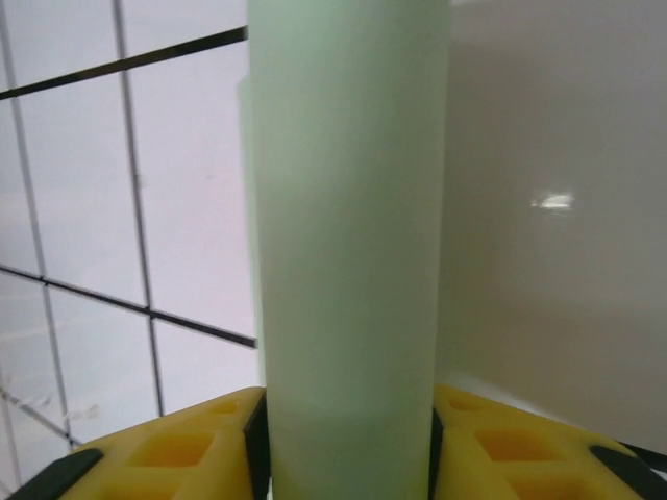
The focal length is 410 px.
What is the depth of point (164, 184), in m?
0.156
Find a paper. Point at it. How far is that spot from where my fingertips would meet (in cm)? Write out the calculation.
Where the fingertips would meet: pixel (342, 406), depth ≈ 9.3 cm
Paper: pixel (348, 73), depth ≈ 5.6 cm
Forward = object depth - fingertip depth = 5.6 - 9.3 = -3.7 cm
Right of the fingertips ≈ 0.0 cm
Down from the fingertips ≈ -5.9 cm
Distance = √(forward² + right² + down²) = √((-3.7)² + 0.0² + (-5.9)²) = 7.0 cm
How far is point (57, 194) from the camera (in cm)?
20.4
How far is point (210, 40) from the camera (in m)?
0.131
